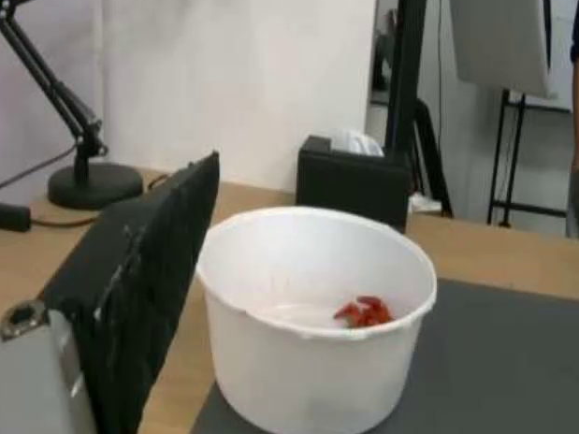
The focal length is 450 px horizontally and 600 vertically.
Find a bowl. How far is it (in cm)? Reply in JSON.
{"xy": [312, 380], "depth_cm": 36.6}
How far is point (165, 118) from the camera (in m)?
0.935
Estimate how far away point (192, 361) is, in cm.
47.1
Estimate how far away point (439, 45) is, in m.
2.784
